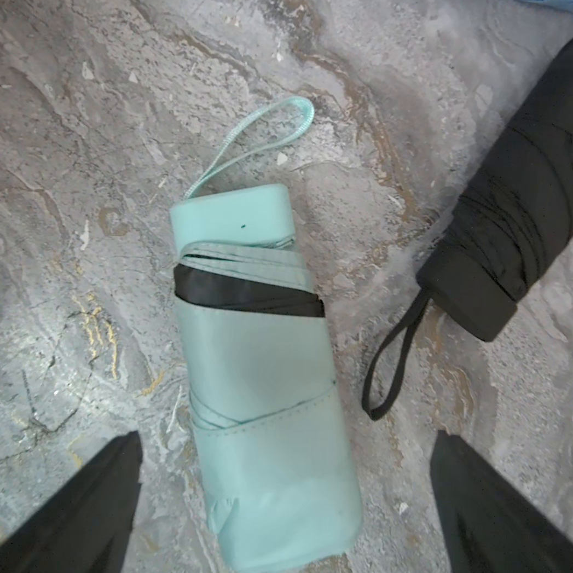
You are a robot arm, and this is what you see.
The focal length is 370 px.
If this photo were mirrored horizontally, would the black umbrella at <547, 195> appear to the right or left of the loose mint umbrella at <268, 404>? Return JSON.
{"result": "left"}
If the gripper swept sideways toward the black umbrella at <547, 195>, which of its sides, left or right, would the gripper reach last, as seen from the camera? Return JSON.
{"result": "right"}
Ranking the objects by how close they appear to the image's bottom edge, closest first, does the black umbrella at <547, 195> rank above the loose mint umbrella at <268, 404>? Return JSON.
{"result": "no"}
